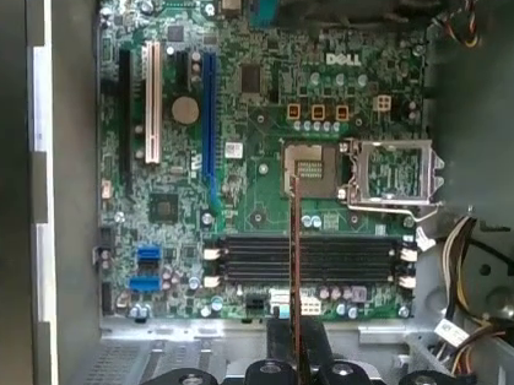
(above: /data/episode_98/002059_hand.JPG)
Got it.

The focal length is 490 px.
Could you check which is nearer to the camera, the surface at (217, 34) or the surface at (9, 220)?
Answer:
The nearer one is the surface at (9, 220).
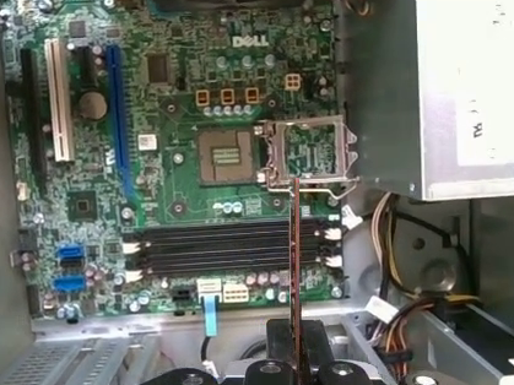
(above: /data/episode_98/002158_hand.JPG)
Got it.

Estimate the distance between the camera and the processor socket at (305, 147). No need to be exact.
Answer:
It's 371 mm away.
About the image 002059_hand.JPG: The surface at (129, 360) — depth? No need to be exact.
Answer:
I'd estimate 347 mm.
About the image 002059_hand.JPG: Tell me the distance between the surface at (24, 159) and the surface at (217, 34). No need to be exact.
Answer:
Around 197 mm, point to point.
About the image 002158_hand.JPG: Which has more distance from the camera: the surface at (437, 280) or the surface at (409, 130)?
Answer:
The surface at (437, 280) lies farther out.
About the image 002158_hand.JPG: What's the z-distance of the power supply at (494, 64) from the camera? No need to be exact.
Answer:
Around 228 mm.
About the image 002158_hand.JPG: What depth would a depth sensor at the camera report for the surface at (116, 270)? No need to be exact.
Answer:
The surface at (116, 270) sits about 373 mm away.
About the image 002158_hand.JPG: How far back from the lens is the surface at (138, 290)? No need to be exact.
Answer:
374 mm or so.
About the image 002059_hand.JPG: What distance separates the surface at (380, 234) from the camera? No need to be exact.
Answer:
The depth is 379 mm.
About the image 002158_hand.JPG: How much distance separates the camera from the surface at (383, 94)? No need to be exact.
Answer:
The depth is 284 mm.
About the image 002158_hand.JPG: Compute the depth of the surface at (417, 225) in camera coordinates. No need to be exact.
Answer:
That's 390 mm.
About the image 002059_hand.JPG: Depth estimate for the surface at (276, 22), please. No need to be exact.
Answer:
That's 304 mm.
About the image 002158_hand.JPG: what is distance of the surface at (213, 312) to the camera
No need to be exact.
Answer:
Around 360 mm.
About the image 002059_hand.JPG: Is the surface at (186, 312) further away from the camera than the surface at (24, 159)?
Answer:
yes
